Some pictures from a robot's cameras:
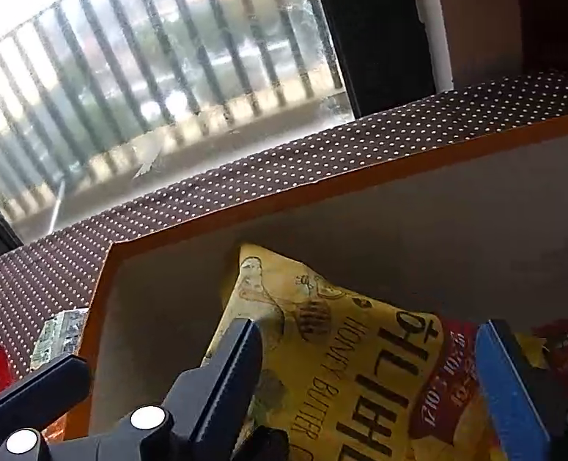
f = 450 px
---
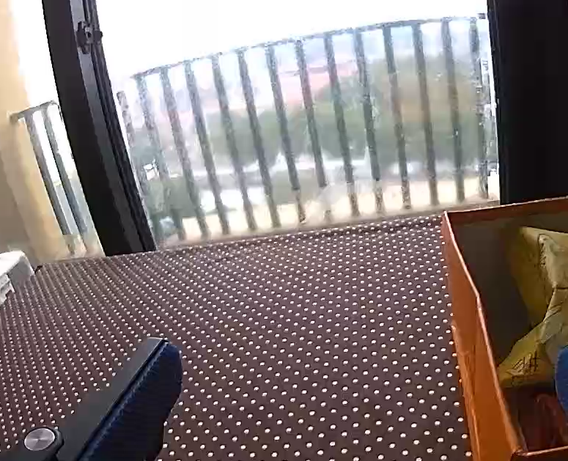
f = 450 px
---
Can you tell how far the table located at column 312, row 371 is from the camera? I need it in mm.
364 millimeters
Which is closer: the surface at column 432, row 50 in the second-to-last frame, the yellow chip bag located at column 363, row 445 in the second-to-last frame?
the yellow chip bag located at column 363, row 445 in the second-to-last frame
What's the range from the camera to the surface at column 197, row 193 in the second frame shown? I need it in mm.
857 millimeters
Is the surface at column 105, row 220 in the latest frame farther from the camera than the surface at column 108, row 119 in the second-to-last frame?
yes
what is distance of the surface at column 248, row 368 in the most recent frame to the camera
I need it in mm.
386 millimeters
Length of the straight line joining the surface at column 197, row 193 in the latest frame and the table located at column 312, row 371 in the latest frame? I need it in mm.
561 millimeters
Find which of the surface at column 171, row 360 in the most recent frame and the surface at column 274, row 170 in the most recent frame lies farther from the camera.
the surface at column 274, row 170 in the most recent frame
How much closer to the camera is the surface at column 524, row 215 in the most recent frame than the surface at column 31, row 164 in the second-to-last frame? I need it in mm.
378 millimeters
